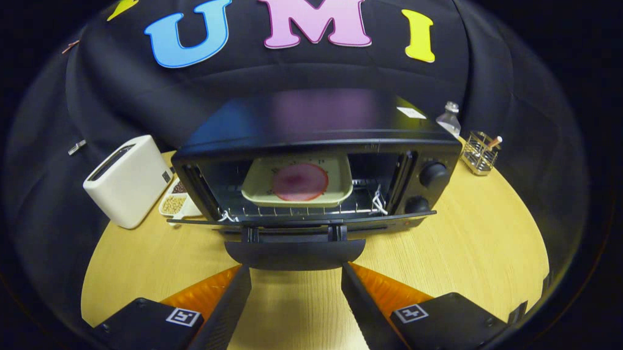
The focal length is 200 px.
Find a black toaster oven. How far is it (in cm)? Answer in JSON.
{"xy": [318, 143], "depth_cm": 15.6}
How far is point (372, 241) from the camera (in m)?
0.28
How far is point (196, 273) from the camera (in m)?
0.25
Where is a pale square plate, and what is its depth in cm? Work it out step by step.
Position in the image: (263, 190)
Opposite edges: (244, 180), (351, 180)
Size in pixels = 351 - 244 = 107 px
Real size: about 15.2 cm
Depth = focal length * real size / size in pixels = 200 * 15.2 / 107 = 28.4 cm
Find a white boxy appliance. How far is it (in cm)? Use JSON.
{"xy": [128, 180], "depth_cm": 29.7}
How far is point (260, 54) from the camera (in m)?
0.49
